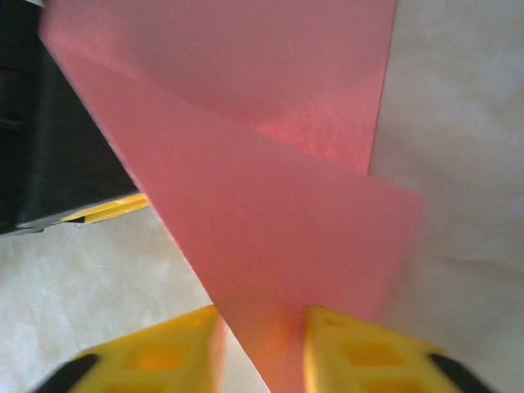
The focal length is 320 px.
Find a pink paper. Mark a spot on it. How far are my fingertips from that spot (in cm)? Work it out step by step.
Where the fingertips would meet: at (264, 321), depth ≈ 9.3 cm
Pink paper: at (313, 53), depth ≈ 11.2 cm
Ahead = object depth - fingertip depth = 11.2 - 9.3 = 1.9 cm
Right of the fingertips ≈ 1.7 cm
Down from the fingertips ≈ -8.6 cm
Distance = sqrt(ahead^2 + right^2 + down^2) = sqrt(1.9^2 + 1.7^2 + (-8.6)^2) = 9.0 cm
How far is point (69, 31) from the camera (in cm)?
8.3
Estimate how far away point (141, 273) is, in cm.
16.1
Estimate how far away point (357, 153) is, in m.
0.115
